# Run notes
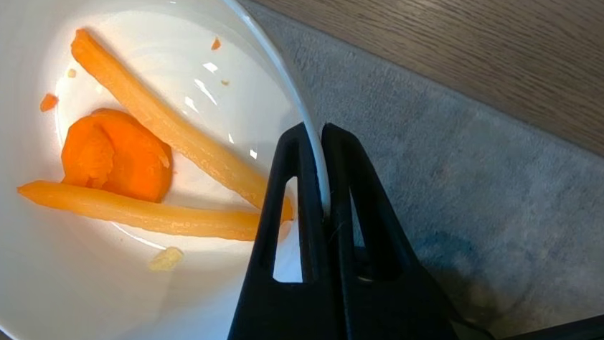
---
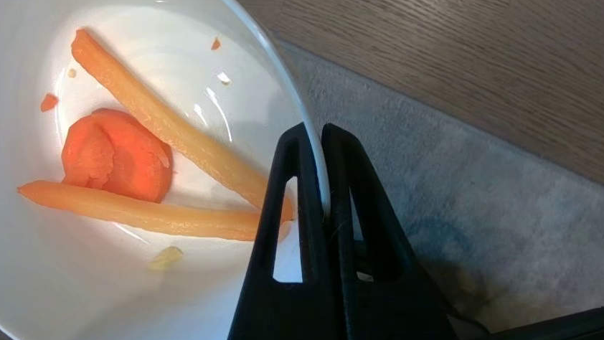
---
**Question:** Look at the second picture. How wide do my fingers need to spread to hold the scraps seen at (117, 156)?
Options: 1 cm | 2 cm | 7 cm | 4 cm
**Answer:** 4 cm

